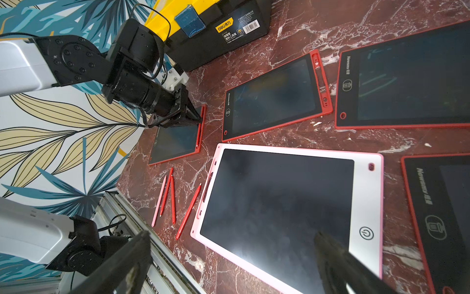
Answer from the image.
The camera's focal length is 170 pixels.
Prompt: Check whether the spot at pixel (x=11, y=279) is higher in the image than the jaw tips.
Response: no

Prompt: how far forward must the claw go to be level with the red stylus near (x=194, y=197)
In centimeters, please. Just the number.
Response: 21.1

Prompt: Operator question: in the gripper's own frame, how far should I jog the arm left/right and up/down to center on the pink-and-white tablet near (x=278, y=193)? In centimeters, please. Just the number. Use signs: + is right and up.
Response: +7.4, -9.6

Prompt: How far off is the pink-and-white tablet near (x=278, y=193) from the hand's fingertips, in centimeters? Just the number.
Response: 18.7

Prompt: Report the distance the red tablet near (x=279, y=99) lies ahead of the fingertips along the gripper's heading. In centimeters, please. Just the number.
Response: 27.5

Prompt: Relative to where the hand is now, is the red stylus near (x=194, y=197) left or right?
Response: left

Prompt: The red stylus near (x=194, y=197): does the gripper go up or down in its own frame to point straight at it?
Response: down

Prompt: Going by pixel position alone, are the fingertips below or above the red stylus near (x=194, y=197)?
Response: below

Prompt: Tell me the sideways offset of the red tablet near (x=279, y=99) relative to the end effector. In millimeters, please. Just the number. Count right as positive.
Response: +96

